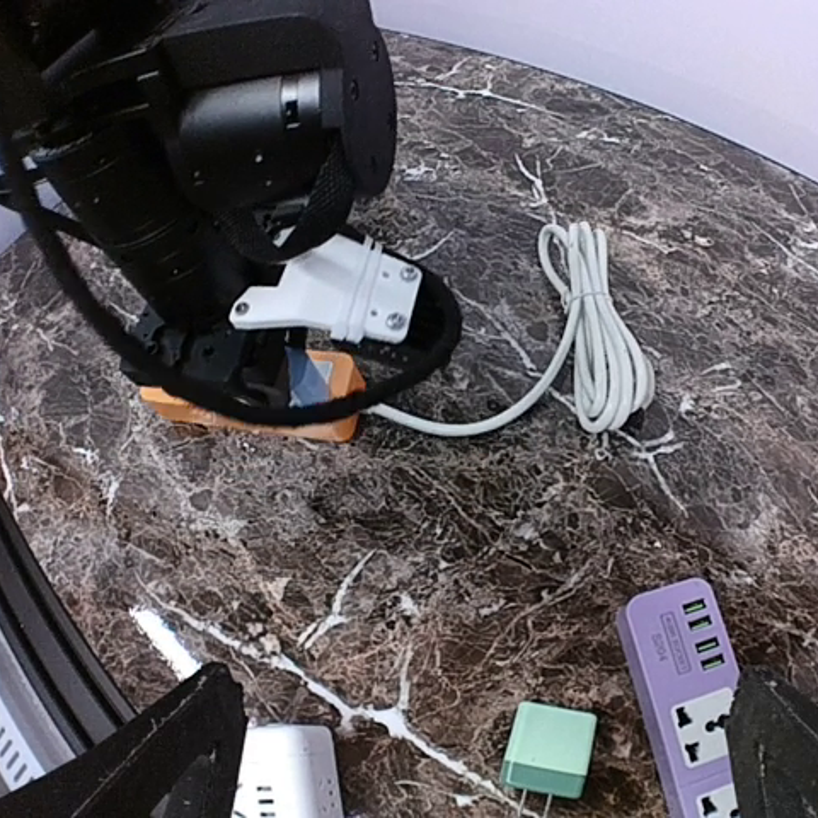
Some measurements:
**Which direction, left or right, would you tug the purple power strip to get it farther from the middle of the image?
[A] left
[B] right**
[B]

**To keep the small green adapter cube near (x=549, y=748) from colliding with the purple power strip, which sideways direction in the image should it not be moved, left or right?
[A] left
[B] right**
[B]

